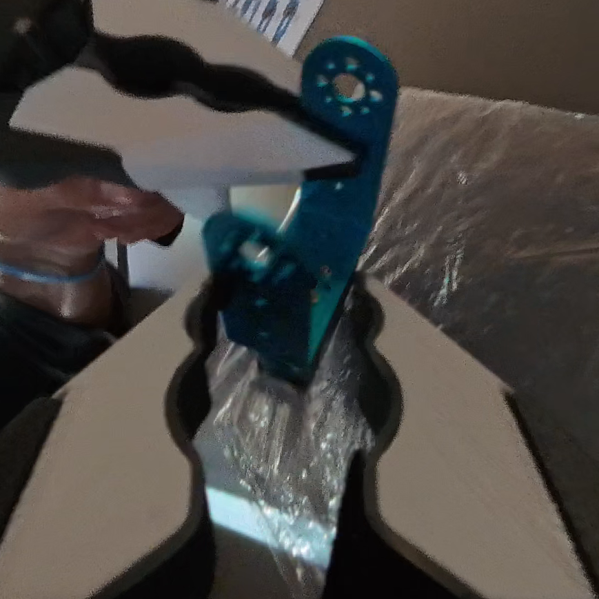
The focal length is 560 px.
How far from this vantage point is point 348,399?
198mm

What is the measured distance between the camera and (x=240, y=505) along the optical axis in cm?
22.3

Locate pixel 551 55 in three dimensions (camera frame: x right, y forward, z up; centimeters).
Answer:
(8.2, 18.8, 7.8)

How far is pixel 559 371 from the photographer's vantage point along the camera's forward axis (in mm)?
141

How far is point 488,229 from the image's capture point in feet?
0.586

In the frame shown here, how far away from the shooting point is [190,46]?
0.165 m

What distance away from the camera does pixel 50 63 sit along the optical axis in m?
0.183

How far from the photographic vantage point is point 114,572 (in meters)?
0.063

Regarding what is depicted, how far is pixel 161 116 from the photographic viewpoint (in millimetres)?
157

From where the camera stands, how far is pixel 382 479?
0.076 meters

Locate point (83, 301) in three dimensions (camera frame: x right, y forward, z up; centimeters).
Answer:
(-13.0, 33.2, -0.3)

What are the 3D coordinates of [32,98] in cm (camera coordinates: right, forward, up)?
(-7.9, 16.7, 5.8)
